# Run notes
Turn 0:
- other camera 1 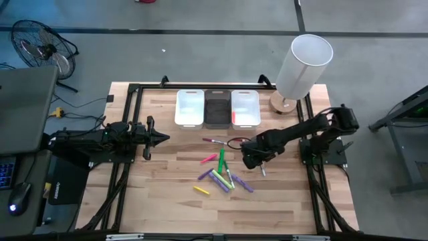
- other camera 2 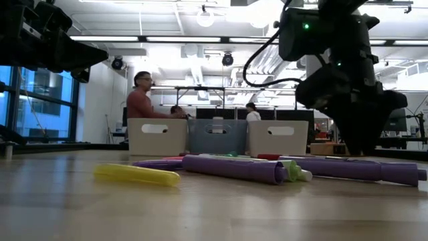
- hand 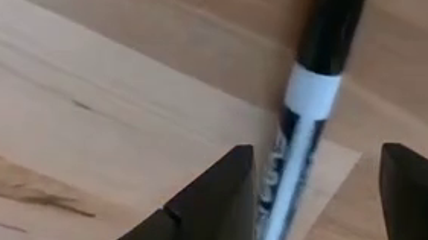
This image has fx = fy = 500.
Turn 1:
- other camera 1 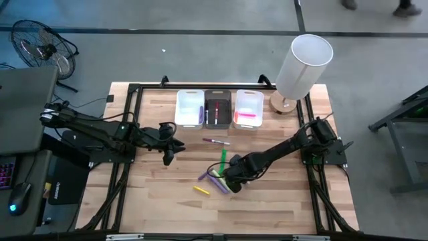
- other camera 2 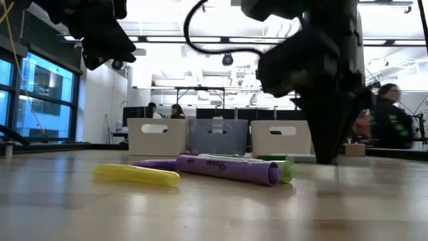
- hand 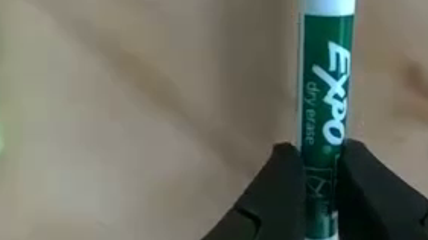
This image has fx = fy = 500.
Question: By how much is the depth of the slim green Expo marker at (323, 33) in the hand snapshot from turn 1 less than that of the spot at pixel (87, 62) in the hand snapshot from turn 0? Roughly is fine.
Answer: 3 centimeters

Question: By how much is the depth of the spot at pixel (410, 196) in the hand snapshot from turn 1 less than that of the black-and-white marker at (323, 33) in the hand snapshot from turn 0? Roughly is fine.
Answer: 3 centimeters

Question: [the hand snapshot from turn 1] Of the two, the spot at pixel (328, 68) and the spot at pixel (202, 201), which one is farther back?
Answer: the spot at pixel (202, 201)

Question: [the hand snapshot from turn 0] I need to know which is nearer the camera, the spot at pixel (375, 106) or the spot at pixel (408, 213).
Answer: the spot at pixel (408, 213)

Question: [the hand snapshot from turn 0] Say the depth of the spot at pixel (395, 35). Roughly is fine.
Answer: 11 centimeters

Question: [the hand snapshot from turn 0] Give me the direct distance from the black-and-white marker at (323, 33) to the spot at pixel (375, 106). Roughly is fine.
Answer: 3 centimeters

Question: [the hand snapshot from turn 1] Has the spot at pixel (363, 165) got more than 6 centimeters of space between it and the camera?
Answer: yes

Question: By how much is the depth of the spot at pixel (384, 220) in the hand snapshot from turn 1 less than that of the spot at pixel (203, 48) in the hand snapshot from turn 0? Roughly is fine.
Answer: 5 centimeters

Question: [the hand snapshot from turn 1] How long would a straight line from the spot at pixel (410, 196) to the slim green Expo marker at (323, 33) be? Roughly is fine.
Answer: 4 centimeters

